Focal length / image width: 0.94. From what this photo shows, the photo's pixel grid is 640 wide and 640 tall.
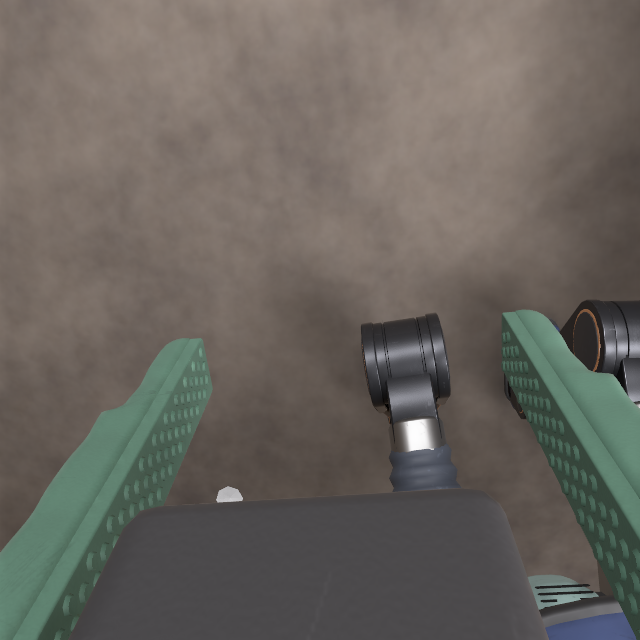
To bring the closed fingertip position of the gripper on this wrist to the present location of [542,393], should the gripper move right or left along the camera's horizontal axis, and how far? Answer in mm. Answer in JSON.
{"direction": "right", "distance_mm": 38}

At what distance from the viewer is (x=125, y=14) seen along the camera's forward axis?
100.6cm

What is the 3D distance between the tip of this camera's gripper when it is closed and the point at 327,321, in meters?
1.034

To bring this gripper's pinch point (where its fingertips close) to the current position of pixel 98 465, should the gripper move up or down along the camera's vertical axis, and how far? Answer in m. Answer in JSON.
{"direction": "down", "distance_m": 0.018}

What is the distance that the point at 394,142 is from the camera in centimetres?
106.5

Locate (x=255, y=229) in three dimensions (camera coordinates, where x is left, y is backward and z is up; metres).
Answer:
(0.121, -1.136, 0.170)

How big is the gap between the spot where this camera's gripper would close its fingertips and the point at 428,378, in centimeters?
60.2

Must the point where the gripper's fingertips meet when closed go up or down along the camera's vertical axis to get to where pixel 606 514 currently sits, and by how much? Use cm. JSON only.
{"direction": "down", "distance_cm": 2.1}

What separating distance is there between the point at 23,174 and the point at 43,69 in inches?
7.55

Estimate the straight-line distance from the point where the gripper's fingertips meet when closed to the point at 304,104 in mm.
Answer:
959

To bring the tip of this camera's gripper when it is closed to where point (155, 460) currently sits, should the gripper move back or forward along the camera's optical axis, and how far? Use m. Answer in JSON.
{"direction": "back", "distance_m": 0.044}

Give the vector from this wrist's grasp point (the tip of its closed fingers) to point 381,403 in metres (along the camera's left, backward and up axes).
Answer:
(-0.071, -0.619, -0.099)

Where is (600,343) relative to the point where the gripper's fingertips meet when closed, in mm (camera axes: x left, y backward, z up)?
(-335, -574, -20)

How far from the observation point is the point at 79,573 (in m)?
0.092

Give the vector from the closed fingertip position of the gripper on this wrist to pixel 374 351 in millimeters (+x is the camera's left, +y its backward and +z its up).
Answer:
(-60, -593, -31)

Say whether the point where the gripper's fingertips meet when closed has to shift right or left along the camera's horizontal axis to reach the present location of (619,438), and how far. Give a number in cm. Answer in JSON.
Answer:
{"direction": "right", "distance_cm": 4.2}

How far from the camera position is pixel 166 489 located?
131 millimetres

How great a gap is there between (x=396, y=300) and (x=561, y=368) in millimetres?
1056

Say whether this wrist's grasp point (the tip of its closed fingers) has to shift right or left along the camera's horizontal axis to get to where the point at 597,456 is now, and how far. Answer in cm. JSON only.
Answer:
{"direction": "right", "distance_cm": 3.8}

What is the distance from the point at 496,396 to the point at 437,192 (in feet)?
1.456
